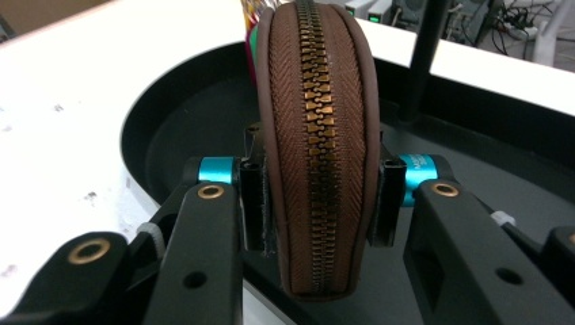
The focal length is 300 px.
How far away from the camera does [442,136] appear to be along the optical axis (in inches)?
6.92

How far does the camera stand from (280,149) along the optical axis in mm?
68

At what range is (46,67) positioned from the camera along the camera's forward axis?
0.972 ft

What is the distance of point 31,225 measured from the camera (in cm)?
16.7

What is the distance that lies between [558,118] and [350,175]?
140 mm

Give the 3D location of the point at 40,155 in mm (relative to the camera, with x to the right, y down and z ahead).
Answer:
(-175, -6, 207)

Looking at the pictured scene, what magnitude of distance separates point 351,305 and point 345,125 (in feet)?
0.29

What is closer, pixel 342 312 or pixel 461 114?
pixel 342 312

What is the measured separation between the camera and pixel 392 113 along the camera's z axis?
0.19m

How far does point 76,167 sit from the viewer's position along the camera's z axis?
0.20 meters

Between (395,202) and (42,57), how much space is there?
1.279 ft

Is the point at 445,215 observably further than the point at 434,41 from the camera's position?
No

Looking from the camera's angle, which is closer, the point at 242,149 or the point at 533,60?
the point at 242,149

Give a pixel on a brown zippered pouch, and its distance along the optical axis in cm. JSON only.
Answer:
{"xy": [315, 136], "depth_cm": 6.5}

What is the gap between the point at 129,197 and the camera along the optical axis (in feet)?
0.57

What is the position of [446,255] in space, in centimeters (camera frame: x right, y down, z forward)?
(3.4, 1.9, 6.2)

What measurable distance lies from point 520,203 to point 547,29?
1.61m

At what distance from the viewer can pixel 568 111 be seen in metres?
0.20
